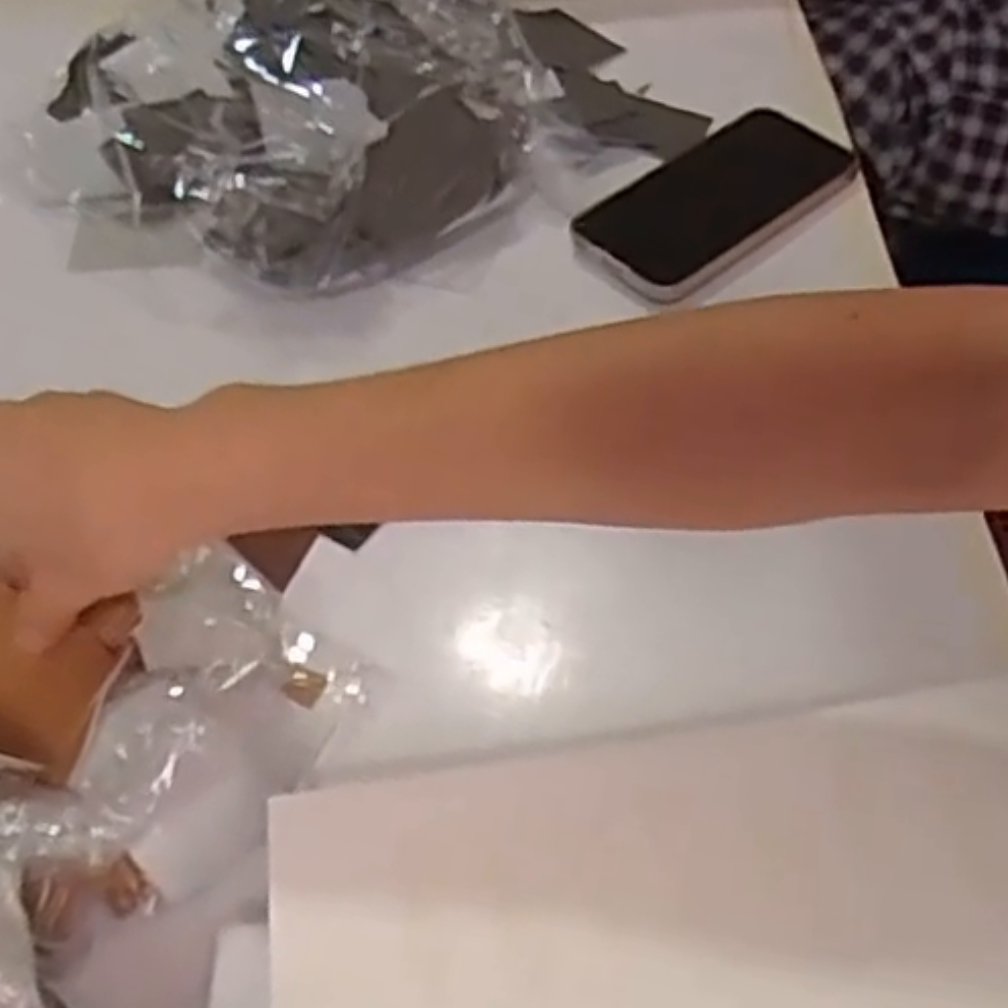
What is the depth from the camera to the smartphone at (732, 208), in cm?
64.0
